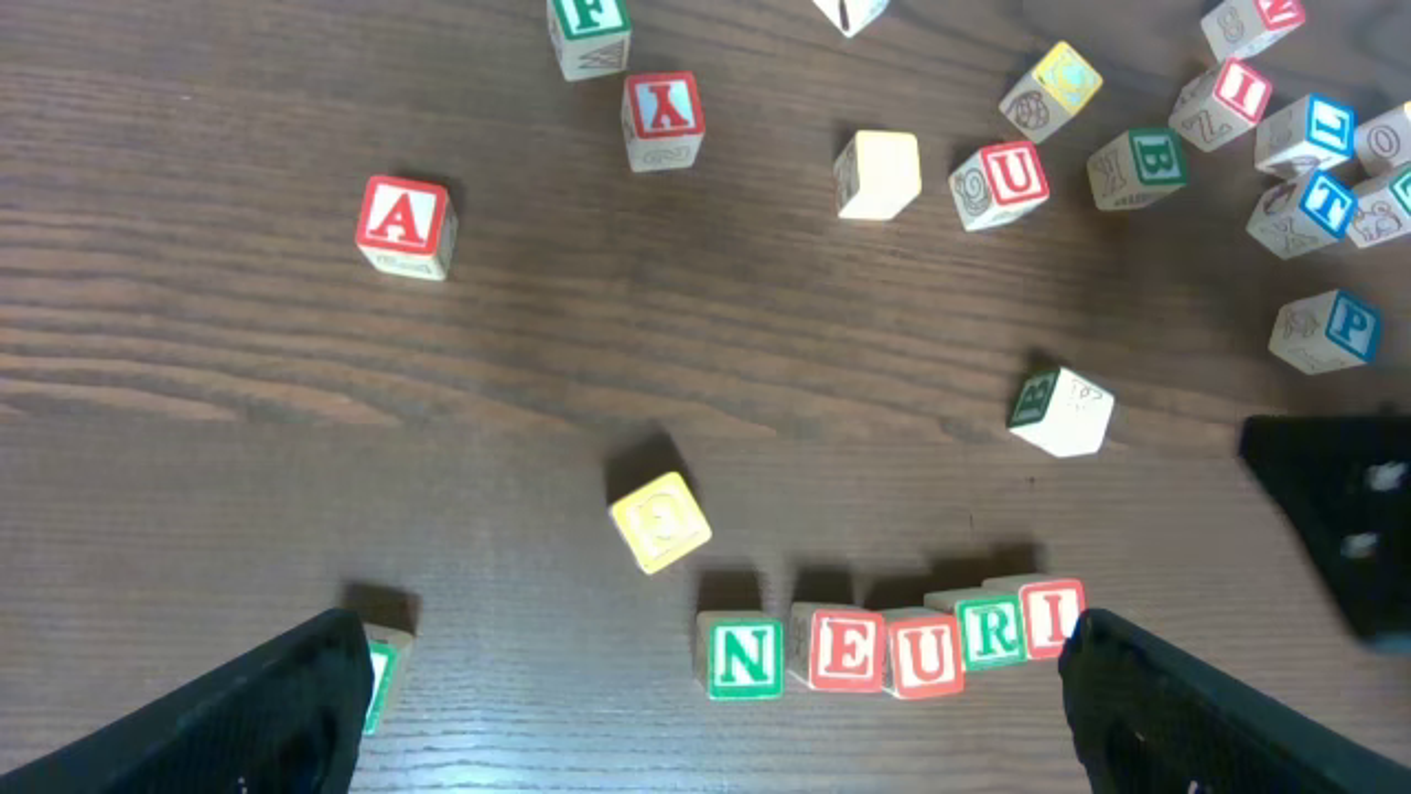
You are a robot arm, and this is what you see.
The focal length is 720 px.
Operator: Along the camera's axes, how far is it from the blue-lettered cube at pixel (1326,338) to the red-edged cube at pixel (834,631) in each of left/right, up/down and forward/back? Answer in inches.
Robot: left: 10.2, down: 4.8, back: 2.8
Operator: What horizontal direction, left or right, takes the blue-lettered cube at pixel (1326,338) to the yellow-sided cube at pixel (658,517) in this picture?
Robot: left
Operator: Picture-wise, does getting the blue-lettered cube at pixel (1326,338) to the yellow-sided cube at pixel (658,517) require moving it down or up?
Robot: down
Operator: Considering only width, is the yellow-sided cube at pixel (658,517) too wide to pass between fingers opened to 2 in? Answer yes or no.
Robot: No.
